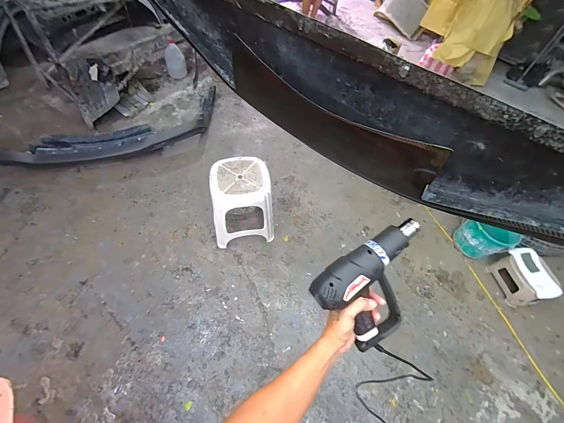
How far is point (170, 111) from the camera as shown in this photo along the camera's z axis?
228.9 centimetres

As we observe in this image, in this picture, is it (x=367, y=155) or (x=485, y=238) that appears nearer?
(x=367, y=155)

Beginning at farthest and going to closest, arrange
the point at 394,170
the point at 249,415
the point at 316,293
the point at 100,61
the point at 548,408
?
the point at 100,61, the point at 548,408, the point at 394,170, the point at 316,293, the point at 249,415

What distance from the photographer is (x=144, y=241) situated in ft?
5.65

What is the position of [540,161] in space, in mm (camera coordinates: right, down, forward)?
(411, -80, 435)

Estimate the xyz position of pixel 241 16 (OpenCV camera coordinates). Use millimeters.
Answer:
(-88, -423, 592)

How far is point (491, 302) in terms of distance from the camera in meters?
1.66

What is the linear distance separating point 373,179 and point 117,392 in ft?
4.92

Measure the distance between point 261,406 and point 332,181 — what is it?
1.78 meters

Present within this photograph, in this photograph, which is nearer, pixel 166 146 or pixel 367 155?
pixel 367 155

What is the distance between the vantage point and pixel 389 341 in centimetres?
149.0

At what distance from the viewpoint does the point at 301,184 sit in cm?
204.0

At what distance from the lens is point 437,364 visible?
1.43 meters

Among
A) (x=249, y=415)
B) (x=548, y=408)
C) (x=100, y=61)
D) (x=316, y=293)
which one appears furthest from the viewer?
(x=100, y=61)

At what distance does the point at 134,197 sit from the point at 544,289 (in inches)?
100.66

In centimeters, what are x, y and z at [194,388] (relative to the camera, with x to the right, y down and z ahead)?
(-42.0, 84.9, 131.0)

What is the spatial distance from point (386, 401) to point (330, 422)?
291 mm

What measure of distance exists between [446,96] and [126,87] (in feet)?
7.57

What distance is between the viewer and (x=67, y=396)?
129.3cm

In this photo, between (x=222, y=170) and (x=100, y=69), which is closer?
(x=222, y=170)

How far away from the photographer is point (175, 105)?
7.715ft

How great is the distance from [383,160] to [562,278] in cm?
210.1

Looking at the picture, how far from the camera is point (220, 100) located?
8.078 ft
